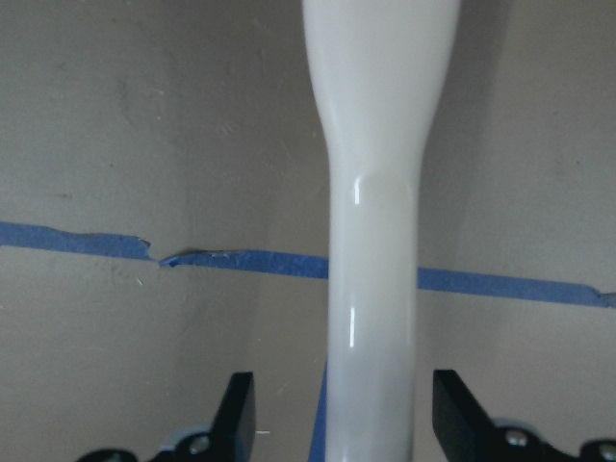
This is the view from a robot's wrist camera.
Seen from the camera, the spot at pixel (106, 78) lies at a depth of 0.156 m.
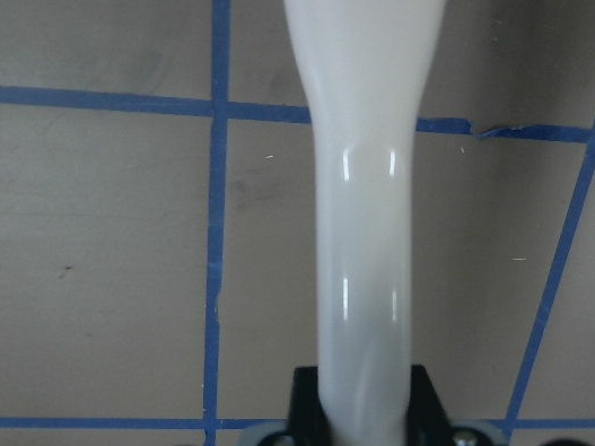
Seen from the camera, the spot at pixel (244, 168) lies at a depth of 0.324 m.
